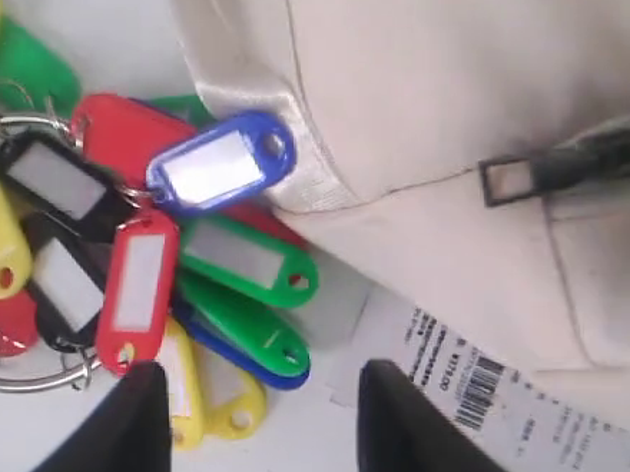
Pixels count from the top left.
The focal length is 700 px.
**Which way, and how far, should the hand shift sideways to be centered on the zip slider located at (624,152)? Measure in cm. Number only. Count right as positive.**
7.3

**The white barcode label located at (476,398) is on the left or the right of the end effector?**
right

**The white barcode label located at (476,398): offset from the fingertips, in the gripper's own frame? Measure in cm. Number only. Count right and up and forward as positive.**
[6.6, -5.4, 8.3]

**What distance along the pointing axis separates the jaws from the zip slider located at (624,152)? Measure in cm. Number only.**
3.9

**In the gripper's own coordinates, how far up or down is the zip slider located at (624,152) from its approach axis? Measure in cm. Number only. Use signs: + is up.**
3.5

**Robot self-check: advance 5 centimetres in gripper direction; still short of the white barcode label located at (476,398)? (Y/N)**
Y

